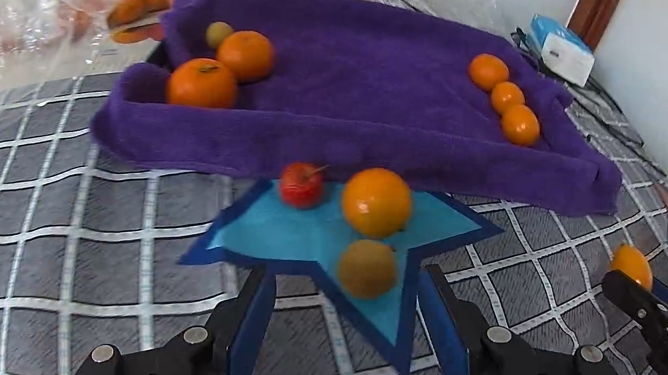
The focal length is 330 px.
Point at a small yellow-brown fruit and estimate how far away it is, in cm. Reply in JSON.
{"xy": [368, 263], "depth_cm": 13.2}
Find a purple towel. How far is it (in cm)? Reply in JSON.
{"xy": [368, 84], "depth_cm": 24.6}
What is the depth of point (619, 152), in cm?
29.8
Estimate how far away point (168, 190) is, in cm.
15.6
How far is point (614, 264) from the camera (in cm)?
15.5
